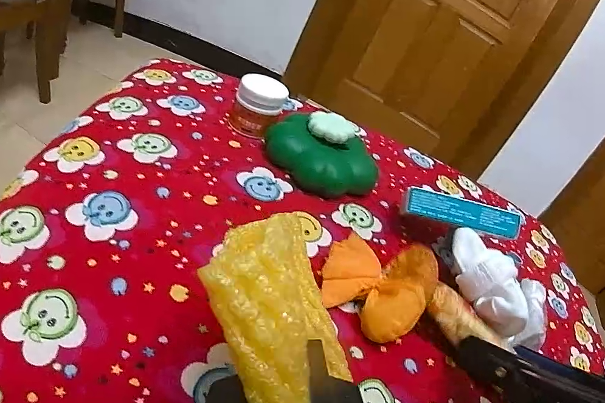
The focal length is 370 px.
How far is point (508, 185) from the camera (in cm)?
143.4
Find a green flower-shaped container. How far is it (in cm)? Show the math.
Position in the image: (322, 168)
Edges: (265, 133), (375, 183)
Span in the image = √((375 − 265)² + (183 − 133)²) = 121 px
Actual span ≈ 9.5 cm
Depth = focal length × actual span / span in the image = 370 × 9.5 / 121 = 29.0 cm
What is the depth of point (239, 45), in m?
1.530
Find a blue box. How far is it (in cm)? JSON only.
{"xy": [457, 211], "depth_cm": 24.4}
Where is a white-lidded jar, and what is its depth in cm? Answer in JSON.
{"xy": [261, 96], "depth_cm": 26.9}
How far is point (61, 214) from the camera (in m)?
0.176
